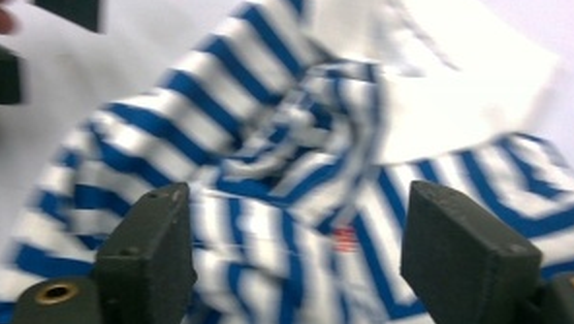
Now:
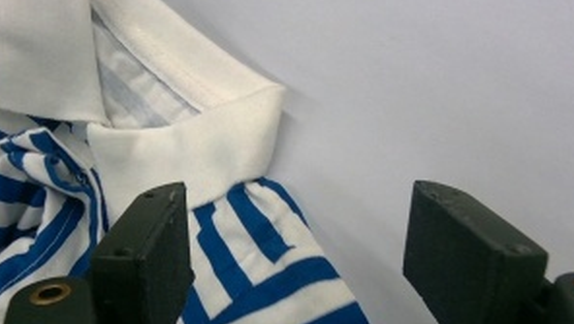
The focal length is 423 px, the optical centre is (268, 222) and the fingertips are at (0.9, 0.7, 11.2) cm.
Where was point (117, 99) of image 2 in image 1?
[379, 49]
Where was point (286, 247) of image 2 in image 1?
[553, 191]
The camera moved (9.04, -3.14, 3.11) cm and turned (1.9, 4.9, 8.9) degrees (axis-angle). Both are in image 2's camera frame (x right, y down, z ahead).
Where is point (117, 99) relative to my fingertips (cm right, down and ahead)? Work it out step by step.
Same point in image 1: (379, 49)
Lens distortion: small
Without the rotation = (379, 49) rotated by (-1.9, -4.9, -8.9) degrees = (314, 56)
Parallax in x = 314 − 117 = 197 px
Pixels from centre = 314 − 268 = 46 px
Depth = (focal length × move right − pixels from centre × move ahead) / parallax = (423 × 9.04 − 46 × 3.11) / 197 = (3823.92 − 143.06) / 197 = 3680.86 / 197 = 18.7 cm
Right of the camera = (x − centre x) × depth / focal length = (117 − 268) × 18.7 / 423 = -6.7 cm
Down from the camera = (y − centre y) × depth / focal length = (99 − 222) × 18.7 / 423 = -5.4 cm
Offset = (right, down, depth) − fingertips = (-6.7, -5.4, 18.7) − (0.9, 0.7, 11.2) = (-7.6, -6.1, 7.5) cm
Between the fingers? no
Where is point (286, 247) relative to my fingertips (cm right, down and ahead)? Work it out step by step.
Same point in image 1: (553, 191)
Lens distortion: small
Without the rotation = (553, 191) rotated by (-1.9, -4.9, -8.9) degrees = (496, 168)
Parallax in x = 496 − 286 = 210 px
Pixels from centre = 496 − 268 = 228 px
Depth = (focal length × move right − pixels from centre × move ahead) / parallax = (423 × 9.04 − 228 × 3.11) / 210 = (3823.92 − 709.08) / 210 = 3114.84 / 210 = 14.8 cm
Right of the camera = (x − centre x) × depth / focal length = (286 − 268) × 14.8 / 423 = 0.6 cm
Down from the camera = (y − centre y) × depth / focal length = (247 − 222) × 14.8 / 423 = 0.9 cm
Offset = (right, down, depth) − fingertips = (0.6, 0.9, 14.8) − (0.9, 0.7, 11.2) = (-0.3, 0.2, 3.6) cm
Between the fingers? no
